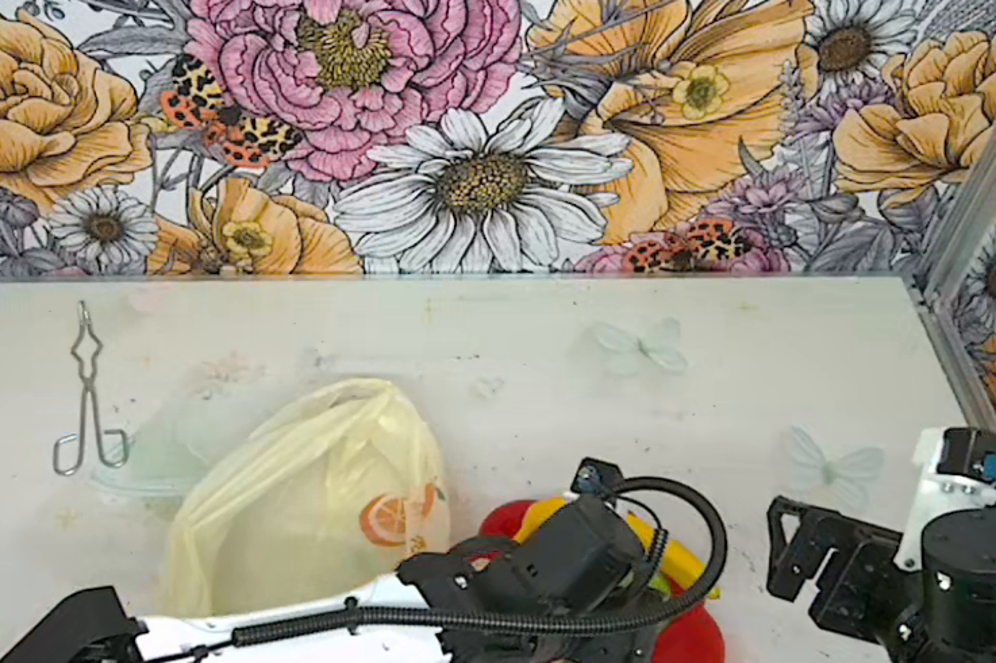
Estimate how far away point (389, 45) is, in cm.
103.7
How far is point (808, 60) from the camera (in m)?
1.056
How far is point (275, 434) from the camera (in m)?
0.966
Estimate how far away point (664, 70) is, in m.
1.065
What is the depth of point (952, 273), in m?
1.245
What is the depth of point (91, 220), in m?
1.214
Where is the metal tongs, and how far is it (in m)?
(85, 349), 1.180 m
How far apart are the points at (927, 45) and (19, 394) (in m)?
1.025
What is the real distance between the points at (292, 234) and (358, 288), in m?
0.105
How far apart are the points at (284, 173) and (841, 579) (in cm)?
75.8
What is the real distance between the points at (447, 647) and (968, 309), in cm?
94.9
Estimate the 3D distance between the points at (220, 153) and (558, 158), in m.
0.375
